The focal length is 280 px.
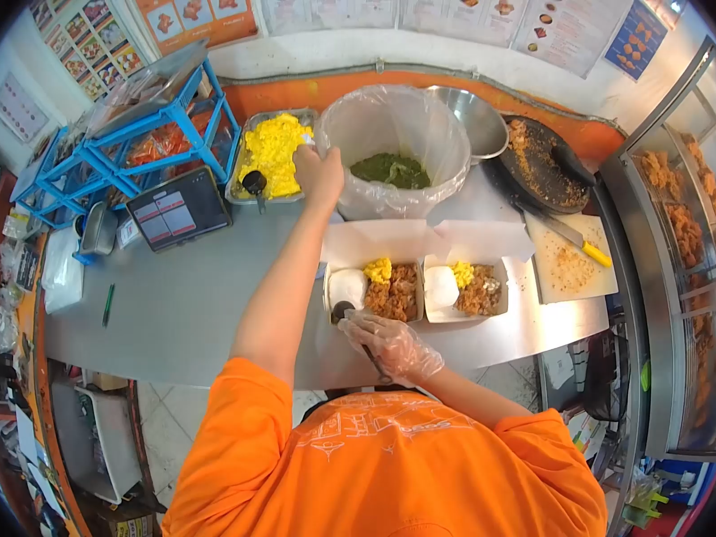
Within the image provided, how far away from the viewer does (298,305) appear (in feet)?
1.09

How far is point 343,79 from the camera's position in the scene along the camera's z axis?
61.3cm

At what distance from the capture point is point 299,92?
0.64 m

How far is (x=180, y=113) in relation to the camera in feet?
1.19

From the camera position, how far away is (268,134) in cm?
60.3

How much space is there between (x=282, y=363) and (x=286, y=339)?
2.9cm

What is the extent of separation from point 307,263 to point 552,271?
1.920ft

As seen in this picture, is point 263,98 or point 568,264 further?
point 263,98

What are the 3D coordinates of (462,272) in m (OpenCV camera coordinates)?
(0.221, 0.009, 0.554)

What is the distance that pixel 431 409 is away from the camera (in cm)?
31.1

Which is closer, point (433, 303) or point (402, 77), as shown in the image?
point (433, 303)

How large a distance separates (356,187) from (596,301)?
2.316 ft

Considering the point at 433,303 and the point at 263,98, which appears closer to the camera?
the point at 433,303

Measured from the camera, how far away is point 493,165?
26.13 inches

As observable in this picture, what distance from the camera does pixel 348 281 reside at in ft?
1.72

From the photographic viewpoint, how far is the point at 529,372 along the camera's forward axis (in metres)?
1.25

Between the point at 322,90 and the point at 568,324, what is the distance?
933 millimetres

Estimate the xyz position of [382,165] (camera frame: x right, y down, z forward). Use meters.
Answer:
(0.058, -0.246, 0.628)

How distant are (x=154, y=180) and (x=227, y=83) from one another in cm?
34.9

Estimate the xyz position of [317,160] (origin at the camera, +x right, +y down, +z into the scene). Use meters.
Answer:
(-0.058, -0.154, 0.370)

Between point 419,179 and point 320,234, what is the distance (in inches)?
13.70
